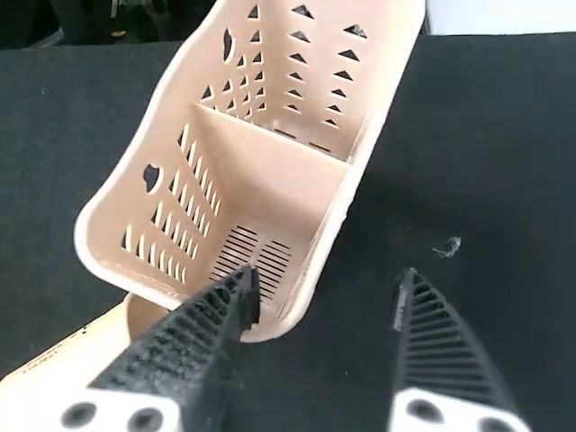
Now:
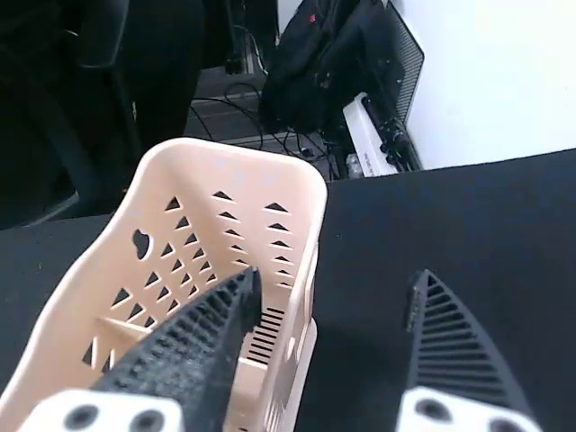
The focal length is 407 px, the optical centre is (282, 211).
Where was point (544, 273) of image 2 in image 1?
[532, 147]
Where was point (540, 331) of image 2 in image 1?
[514, 198]
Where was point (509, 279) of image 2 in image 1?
[498, 150]
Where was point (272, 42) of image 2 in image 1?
out of view
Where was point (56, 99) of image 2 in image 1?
out of view
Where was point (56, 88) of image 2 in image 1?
out of view
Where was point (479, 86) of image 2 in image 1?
out of view
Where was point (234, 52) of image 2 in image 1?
out of view
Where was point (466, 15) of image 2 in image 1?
out of view
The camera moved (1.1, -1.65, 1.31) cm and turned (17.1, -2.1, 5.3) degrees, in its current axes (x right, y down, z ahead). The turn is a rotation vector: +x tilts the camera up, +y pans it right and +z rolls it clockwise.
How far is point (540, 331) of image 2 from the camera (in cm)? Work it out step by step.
In image 1: (514, 198)
Lens distortion: small
Corrected for the turn = (514, 198) rotated by (-17.1, 2.1, -5.3) degrees = (545, 299)
Disparity in y = 299 - 331 = -32 px
Pixels from centre = 299 - 211 = 88 px
Depth = (focal length * move down - pixels from centre * move ahead) / disparity = (407 * (-1.65) - 88 * 1.31) / (-32) = (-671.55 - 115.28) / (-32) = -786.83 / (-32) = 24.6 cm
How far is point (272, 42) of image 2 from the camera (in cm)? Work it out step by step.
In image 1: out of view, so can't triangulate
Estimated depth: about 115.6 cm
